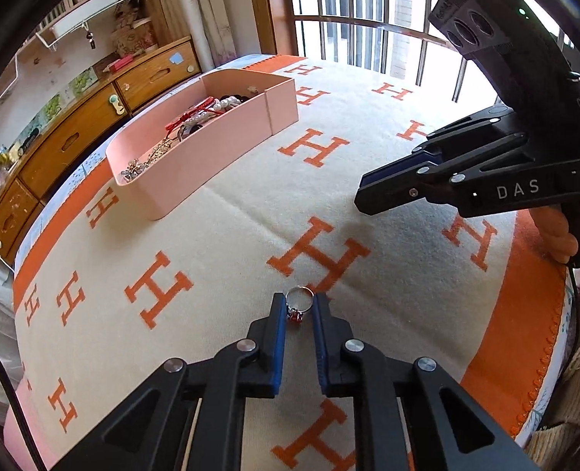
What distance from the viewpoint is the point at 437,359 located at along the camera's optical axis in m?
0.101

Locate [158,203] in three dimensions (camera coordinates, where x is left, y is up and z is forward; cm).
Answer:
(10.4, 2.6, 16.6)

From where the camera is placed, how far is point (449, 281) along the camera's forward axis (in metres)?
0.123

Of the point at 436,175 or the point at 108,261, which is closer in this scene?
the point at 436,175

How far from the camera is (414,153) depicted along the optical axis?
12.9cm

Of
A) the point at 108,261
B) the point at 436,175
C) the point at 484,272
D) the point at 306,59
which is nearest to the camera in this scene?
the point at 436,175

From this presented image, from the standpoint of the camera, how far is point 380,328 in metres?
0.116

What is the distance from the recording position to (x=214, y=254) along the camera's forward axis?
0.502 feet

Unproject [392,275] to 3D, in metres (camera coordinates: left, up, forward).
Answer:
(-0.062, -0.024, 0.131)

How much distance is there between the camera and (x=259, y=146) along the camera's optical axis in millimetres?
209

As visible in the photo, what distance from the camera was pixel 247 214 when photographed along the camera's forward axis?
0.549 ft

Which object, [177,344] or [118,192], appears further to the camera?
[118,192]

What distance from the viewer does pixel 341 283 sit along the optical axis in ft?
0.437

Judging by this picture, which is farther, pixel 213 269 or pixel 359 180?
pixel 359 180

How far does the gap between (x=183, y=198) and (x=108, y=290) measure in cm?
10.2

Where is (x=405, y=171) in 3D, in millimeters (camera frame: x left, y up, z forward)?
(-64, 36, 117)

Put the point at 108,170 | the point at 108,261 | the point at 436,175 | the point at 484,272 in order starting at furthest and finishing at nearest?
the point at 108,170, the point at 108,261, the point at 484,272, the point at 436,175

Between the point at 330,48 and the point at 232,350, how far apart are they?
90.2 centimetres

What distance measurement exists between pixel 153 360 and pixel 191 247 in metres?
0.084

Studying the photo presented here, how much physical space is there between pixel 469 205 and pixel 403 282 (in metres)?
0.064

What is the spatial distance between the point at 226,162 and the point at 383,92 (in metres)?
0.226

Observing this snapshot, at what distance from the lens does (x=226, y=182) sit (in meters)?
0.188

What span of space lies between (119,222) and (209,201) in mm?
102
